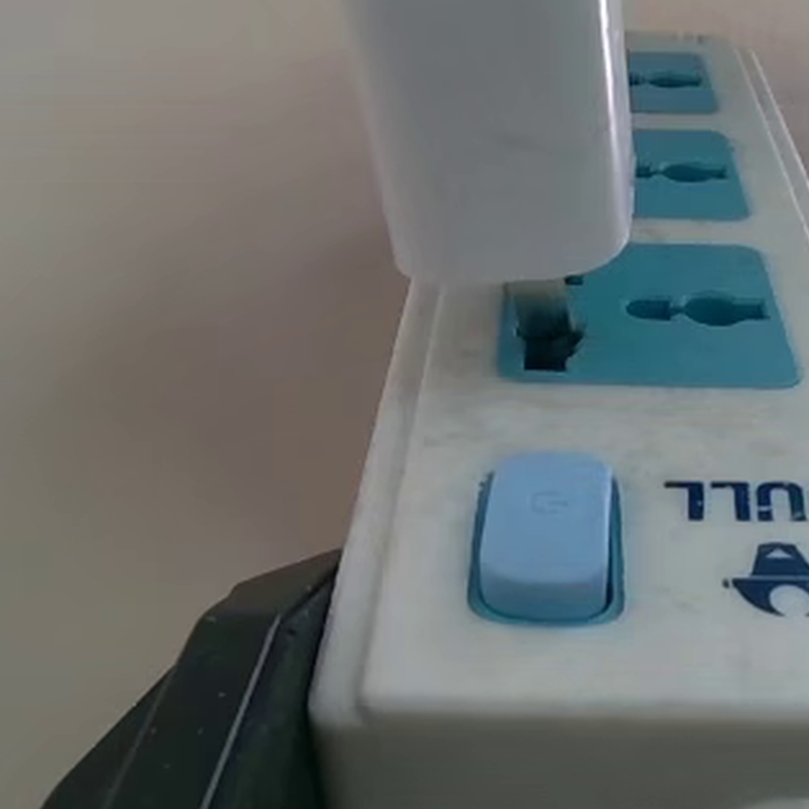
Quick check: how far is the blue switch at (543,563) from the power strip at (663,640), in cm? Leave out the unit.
1
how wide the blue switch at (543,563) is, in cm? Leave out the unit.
1
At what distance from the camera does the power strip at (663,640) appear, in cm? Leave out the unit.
8
